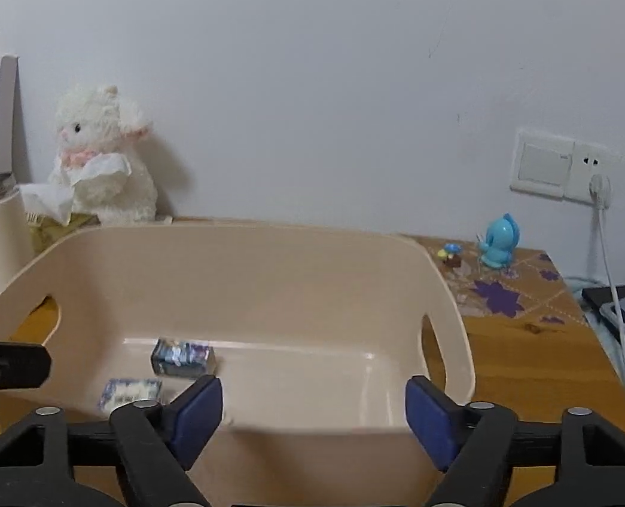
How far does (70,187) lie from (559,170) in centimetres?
65.2

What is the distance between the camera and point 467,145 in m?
0.574

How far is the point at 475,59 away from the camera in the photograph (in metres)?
0.519

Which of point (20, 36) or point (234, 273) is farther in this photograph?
point (20, 36)

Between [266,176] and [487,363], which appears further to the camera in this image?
[266,176]

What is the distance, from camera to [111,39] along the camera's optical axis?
0.561 metres

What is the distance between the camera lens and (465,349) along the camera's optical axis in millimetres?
225

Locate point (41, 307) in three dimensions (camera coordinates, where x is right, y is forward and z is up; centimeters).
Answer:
(-31.2, 44.4, -5.7)

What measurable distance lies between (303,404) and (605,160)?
0.548 m

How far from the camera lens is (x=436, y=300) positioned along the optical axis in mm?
292

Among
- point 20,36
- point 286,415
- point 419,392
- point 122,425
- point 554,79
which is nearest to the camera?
point 122,425

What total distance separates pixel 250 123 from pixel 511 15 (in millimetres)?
385

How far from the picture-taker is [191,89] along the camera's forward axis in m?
0.587

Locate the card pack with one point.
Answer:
[129, 393]

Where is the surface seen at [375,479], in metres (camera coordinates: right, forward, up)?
(0.031, 0.195, -0.109)

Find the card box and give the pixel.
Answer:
(185,356)

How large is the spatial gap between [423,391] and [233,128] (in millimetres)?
553

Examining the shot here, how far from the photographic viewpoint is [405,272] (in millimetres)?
340

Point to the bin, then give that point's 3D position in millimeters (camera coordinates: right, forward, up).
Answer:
[323,449], at (4, 179, -84)

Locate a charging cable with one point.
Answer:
(609, 281)

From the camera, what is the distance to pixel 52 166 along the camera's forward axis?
0.669m
